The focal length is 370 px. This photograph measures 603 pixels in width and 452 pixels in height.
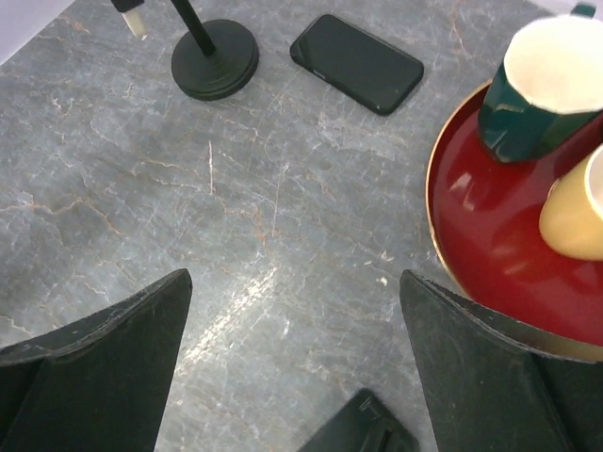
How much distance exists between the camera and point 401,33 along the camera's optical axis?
1.416ft

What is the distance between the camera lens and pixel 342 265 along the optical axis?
37.1 centimetres

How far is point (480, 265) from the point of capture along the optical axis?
344 millimetres

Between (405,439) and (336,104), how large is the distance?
34.1 cm

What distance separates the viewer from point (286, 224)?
0.392 meters

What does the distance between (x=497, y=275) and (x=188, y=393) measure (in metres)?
0.318

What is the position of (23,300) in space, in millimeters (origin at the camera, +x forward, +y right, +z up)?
(421, -320, -86)

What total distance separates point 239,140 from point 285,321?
8.34 inches

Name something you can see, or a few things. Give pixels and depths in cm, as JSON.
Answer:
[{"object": "red tray", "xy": [490, 273], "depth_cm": 34.1}, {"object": "black folding stand", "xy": [363, 428], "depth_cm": 31.9}]

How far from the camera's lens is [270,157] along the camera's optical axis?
1.367 ft

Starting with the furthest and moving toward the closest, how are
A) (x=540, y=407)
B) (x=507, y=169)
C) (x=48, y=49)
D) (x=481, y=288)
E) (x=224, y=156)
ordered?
(x=48, y=49)
(x=224, y=156)
(x=507, y=169)
(x=481, y=288)
(x=540, y=407)

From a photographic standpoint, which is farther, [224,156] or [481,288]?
[224,156]

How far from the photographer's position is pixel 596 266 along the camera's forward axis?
0.328 meters

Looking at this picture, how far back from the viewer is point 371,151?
39.8cm

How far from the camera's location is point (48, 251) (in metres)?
0.433

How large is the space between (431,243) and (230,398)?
0.812 feet

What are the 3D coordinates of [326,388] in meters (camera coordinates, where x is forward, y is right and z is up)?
(0.342, 0.025, -0.151)

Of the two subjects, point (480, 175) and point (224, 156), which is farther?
point (224, 156)
